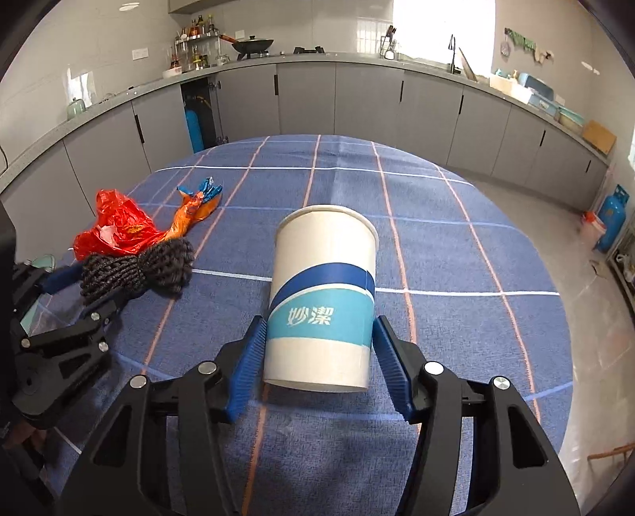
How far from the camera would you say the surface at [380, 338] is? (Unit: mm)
About 103 mm
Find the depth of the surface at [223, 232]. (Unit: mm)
About 227 mm
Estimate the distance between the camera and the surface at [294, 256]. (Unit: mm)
About 123 mm
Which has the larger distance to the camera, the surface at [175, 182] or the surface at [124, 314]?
The surface at [175, 182]
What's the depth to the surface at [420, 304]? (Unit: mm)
About 165 mm
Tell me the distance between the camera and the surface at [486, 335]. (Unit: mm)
About 141 mm
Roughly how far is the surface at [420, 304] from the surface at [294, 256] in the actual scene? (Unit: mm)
About 101 mm
